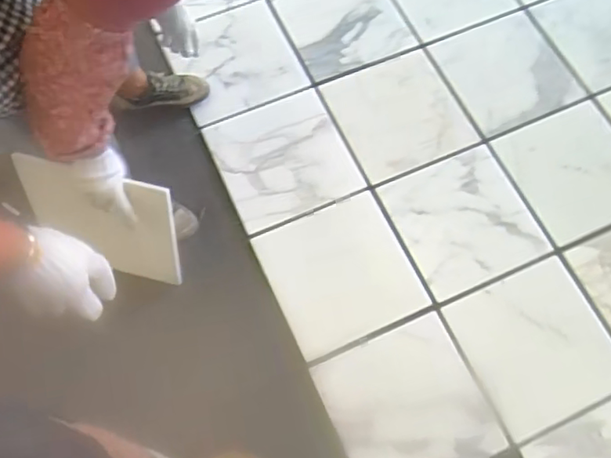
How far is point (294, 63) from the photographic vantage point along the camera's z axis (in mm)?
1422

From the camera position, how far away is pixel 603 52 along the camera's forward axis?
142.9 cm

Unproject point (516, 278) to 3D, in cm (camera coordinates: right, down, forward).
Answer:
(44.7, 10.4, 126.4)

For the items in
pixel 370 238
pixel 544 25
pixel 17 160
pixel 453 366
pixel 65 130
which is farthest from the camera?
pixel 544 25

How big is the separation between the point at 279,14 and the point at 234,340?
2.602 ft

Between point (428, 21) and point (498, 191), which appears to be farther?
point (428, 21)

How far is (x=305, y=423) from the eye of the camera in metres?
1.21

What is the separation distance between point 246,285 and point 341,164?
13.70 inches

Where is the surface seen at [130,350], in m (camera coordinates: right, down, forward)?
(-0.348, 0.240, 1.185)

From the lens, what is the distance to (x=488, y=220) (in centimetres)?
130.0

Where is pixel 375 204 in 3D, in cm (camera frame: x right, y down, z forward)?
(15.5, -5.5, 132.1)

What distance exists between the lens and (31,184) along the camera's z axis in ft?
3.56

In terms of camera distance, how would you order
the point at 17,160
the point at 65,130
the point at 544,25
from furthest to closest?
the point at 544,25 → the point at 17,160 → the point at 65,130

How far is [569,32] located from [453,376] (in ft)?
2.94

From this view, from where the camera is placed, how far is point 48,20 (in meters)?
0.72

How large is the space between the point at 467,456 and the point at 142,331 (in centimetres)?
67.9

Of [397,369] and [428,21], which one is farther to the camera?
[428,21]

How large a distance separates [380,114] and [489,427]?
0.72 metres

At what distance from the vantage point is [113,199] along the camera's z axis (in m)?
1.04

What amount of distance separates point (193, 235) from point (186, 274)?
0.10 metres

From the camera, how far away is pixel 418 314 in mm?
1238

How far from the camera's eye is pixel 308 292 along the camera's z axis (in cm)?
126.7

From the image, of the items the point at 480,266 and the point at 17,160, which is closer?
the point at 17,160
